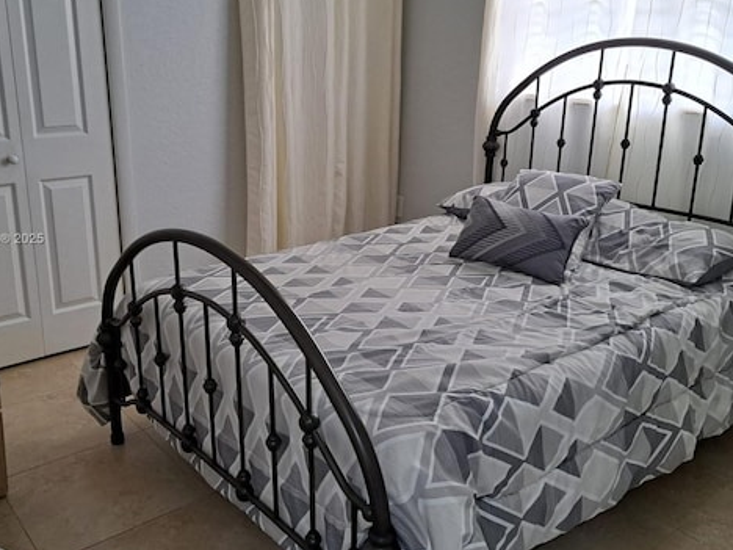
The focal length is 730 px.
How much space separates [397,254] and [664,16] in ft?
4.57

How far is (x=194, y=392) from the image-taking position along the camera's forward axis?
2.11 metres

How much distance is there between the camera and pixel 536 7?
3.26 m

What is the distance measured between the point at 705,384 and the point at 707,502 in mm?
356

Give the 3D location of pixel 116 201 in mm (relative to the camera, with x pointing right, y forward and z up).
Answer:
(-1131, 3269, 333)

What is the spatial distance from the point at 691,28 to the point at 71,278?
2740mm

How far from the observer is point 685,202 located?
114 inches

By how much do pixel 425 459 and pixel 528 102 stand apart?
7.48 feet

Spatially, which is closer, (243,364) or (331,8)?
(243,364)

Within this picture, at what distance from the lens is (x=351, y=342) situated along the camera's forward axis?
1.97 metres

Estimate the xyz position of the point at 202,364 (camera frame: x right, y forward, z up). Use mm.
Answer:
(-453, 2027, -246)

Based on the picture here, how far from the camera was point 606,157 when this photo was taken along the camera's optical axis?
10.2ft

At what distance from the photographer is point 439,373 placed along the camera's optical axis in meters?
1.79

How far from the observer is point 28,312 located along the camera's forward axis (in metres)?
3.13

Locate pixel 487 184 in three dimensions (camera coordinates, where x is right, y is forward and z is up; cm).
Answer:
(56, 338, 42)

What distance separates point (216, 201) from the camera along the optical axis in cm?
360

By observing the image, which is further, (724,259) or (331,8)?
(331,8)

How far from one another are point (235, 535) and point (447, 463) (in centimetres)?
86

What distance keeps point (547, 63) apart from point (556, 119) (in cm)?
27

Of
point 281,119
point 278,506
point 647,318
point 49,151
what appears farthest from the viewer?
point 281,119

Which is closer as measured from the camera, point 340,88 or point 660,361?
point 660,361

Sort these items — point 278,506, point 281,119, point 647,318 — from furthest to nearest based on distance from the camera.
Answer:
1. point 281,119
2. point 647,318
3. point 278,506

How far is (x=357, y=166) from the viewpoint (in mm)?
4011
